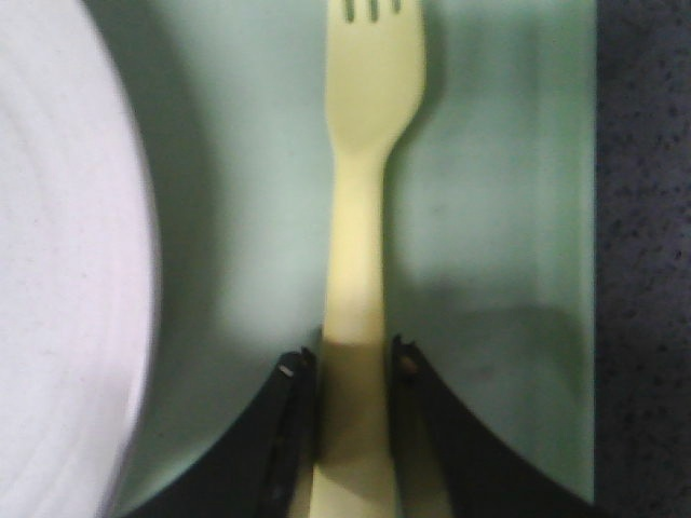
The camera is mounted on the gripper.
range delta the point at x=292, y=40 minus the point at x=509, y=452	6 centimeters
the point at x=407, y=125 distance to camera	13 centimeters
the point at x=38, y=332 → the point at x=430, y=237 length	10 centimeters
